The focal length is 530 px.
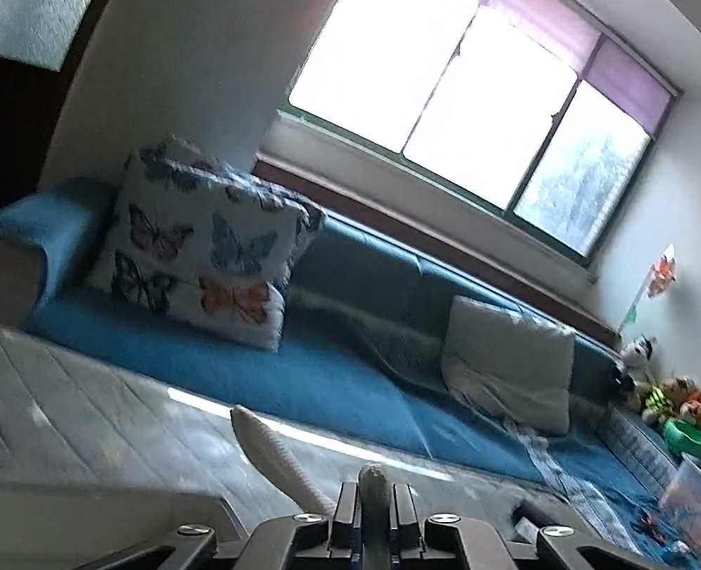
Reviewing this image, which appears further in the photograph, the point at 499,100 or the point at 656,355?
the point at 499,100

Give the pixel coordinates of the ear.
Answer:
(375,487)

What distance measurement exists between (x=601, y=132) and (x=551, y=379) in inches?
66.15

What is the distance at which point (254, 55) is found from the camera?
1.752 metres

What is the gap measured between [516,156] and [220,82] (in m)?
1.712

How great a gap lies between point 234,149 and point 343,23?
1084 mm

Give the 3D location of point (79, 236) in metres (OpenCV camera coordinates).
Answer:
(-0.724, -0.153, 1.270)

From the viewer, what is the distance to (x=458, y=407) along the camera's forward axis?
176.5 centimetres

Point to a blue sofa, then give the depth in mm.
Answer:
[301, 361], 1561 mm

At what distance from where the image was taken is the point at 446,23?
8.190ft

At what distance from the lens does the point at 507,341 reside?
1.968m

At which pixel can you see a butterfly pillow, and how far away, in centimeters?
[203, 248], 152.6 centimeters

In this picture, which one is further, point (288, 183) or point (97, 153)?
point (288, 183)

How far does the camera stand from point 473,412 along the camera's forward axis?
177.4 centimetres

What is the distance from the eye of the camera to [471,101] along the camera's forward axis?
2659 mm

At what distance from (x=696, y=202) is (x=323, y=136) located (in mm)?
1964

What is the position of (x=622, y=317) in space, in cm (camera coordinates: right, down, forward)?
(147.8, 13.6, 258.6)

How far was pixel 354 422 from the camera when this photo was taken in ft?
4.456

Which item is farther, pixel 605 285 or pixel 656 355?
pixel 605 285

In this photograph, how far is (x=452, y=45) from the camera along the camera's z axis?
2.542m
